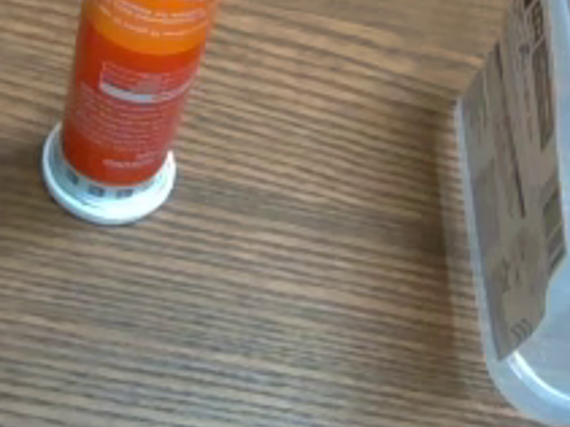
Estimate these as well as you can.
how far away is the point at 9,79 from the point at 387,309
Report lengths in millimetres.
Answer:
I get 121 mm.
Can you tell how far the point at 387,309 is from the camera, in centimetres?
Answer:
23.7 cm, roughly.
